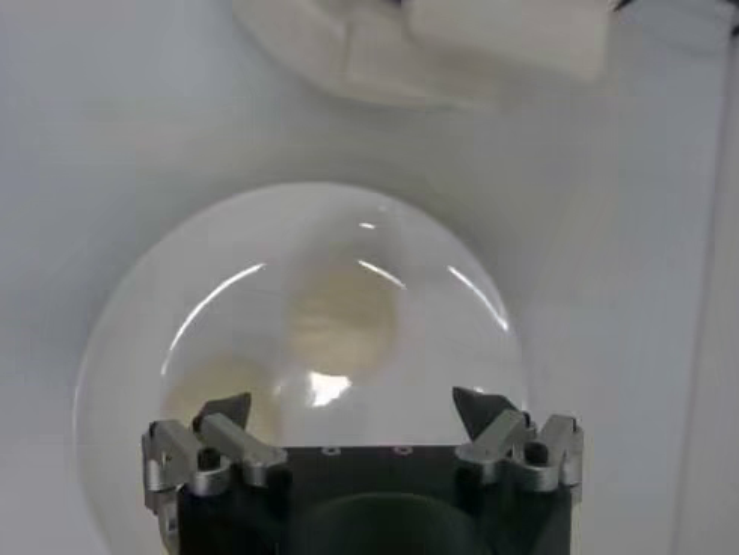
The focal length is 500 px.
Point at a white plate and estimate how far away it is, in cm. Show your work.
Pixel: (193, 334)
Edges: (76, 419), (481, 269)
Size in the image = sqrt((481 - 76)^2 + (419 - 269)^2) = 432 px
Real size: about 28.9 cm
Distance = focal length * real size / size in the image = 500 * 28.9 / 432 = 33.4 cm
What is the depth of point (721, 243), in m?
0.43
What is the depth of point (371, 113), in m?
0.36
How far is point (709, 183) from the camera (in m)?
0.43
